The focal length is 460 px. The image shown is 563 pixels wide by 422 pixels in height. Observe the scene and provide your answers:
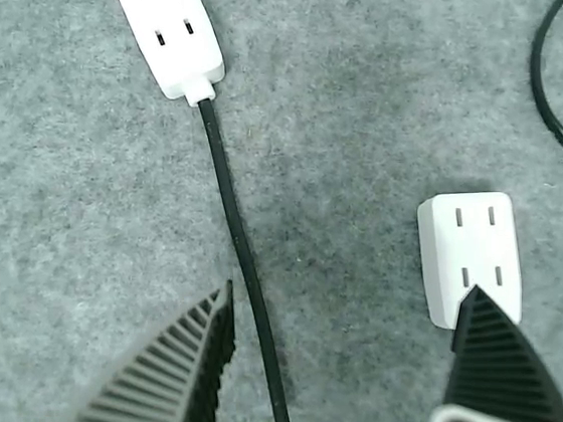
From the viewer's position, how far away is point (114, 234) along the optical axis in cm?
17.9

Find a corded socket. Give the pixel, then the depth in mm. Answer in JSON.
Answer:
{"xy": [168, 30], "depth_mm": 175}

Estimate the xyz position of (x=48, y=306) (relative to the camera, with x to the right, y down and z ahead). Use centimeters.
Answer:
(-9.0, 3.7, 17.6)

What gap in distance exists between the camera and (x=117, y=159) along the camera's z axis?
18.1 centimetres

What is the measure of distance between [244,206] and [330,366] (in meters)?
0.07

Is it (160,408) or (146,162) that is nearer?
(160,408)

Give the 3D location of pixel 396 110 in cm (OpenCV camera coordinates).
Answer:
(4.8, -4.2, 19.0)

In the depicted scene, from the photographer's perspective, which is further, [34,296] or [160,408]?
[34,296]

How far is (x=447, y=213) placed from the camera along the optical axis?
0.547ft

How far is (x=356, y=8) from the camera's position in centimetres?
19.4

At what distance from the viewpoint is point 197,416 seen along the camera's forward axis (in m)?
0.09

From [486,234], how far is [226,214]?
96 millimetres

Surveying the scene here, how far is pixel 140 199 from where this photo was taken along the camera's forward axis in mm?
180

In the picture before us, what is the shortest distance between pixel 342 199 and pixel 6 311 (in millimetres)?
138

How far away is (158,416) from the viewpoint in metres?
0.08

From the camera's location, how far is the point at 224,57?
0.614 ft

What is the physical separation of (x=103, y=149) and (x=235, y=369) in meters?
0.10
